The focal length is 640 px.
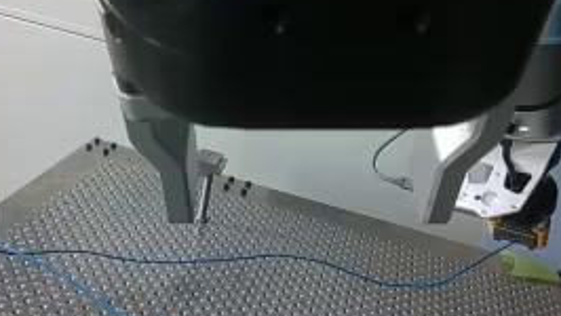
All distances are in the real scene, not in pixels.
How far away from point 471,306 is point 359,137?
0.654 m

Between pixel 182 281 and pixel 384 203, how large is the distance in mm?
818

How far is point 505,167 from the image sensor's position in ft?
2.259

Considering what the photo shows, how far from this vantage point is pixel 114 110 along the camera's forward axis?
1.572 m

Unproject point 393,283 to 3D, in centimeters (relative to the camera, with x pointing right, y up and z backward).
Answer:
(15.3, -17.1, -87.3)

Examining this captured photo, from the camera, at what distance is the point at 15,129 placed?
5.450 feet

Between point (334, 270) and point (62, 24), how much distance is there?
0.990m

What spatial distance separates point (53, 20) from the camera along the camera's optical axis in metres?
1.515

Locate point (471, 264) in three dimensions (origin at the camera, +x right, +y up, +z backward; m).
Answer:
(0.286, -0.160, -0.967)

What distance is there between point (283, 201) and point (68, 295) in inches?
16.01

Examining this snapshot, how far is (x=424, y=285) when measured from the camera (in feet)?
2.912

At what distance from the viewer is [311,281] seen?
2.749 ft

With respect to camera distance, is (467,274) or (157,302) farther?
(467,274)

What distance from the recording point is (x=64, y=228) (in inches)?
32.71

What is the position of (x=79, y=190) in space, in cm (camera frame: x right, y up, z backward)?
(-29.3, -4.8, -92.3)

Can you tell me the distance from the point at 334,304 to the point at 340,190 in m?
0.737

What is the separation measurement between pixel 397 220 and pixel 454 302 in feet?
2.121

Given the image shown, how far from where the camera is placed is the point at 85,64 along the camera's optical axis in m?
1.538

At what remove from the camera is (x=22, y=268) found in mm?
740

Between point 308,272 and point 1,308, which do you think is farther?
point 308,272

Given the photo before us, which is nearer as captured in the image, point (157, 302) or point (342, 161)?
point (157, 302)

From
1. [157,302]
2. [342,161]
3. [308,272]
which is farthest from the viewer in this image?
[342,161]

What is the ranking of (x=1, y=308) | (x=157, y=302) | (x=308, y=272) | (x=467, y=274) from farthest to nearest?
(x=467, y=274)
(x=308, y=272)
(x=157, y=302)
(x=1, y=308)
